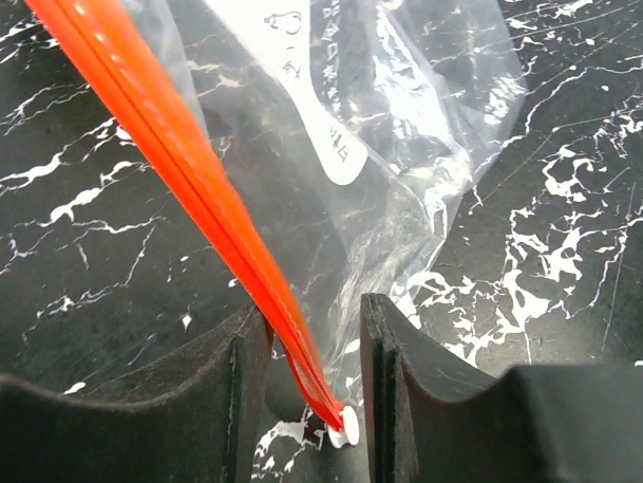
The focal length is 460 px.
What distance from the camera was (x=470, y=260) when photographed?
246mm

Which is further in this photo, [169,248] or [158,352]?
[169,248]

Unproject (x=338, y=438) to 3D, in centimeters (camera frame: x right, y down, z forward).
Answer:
(0.8, 8.7, 20.1)

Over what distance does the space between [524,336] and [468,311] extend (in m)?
0.03

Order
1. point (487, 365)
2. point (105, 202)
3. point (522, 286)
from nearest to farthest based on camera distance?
point (487, 365), point (522, 286), point (105, 202)

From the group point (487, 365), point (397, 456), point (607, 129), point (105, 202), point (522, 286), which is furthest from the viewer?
point (607, 129)

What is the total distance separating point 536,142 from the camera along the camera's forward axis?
0.29 metres

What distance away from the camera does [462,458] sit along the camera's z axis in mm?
50

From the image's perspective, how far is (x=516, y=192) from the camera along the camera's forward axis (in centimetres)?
26.8

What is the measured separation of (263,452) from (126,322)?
0.09 metres

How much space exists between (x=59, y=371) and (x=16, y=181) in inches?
4.66

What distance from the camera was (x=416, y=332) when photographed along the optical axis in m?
0.11

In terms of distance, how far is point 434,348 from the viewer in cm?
9.6

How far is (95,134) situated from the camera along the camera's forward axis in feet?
0.93

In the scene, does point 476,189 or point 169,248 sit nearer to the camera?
point 169,248

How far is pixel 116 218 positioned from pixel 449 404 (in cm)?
24.4

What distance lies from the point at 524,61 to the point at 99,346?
326mm

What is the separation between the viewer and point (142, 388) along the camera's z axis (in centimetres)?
7.3

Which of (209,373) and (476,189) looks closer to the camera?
(209,373)

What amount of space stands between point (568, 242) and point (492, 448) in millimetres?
242

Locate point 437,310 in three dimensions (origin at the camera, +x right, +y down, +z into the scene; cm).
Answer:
(6.0, 3.5, 23.1)

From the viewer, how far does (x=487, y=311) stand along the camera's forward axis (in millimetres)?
232

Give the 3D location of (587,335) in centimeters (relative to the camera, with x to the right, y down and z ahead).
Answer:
(13.6, 4.8, 22.6)
